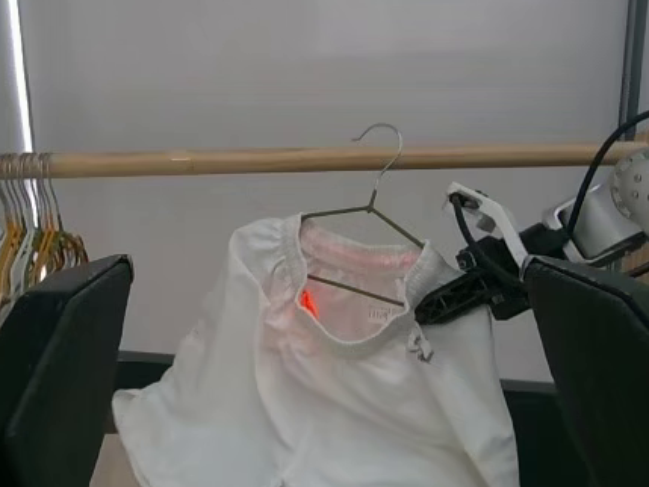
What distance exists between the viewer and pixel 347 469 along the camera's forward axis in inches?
21.80

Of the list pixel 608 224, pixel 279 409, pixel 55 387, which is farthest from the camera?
pixel 279 409

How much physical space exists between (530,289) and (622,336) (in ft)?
0.106

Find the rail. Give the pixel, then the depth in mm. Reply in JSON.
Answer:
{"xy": [286, 159], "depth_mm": 683}

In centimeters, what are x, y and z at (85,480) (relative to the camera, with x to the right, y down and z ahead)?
(-3.2, 3.2, 7.8)

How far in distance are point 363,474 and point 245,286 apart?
0.208m

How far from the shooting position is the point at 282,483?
0.554 m

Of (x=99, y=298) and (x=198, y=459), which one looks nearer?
(x=99, y=298)

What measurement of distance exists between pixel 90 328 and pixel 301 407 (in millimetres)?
533

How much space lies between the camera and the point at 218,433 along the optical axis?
60.5cm

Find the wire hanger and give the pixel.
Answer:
(369, 221)

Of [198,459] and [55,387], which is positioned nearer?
[55,387]

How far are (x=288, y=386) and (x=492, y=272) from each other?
23.9 cm

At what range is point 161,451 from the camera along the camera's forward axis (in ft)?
1.967

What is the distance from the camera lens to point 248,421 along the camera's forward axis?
1.972 ft

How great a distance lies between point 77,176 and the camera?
0.684m

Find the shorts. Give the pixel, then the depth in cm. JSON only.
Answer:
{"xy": [369, 442], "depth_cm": 56.7}

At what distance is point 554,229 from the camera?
45.8cm

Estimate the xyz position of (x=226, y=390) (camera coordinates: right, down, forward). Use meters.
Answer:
(-0.102, 0.152, 0.611)

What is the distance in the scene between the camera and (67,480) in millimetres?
72
